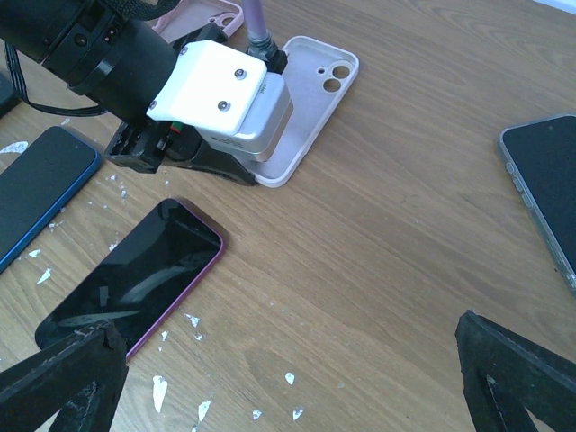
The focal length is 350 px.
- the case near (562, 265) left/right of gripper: right
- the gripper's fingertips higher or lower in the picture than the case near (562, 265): lower
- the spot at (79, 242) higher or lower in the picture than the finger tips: higher
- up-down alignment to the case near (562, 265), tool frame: down by 7 cm
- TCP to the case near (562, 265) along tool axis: 14 cm
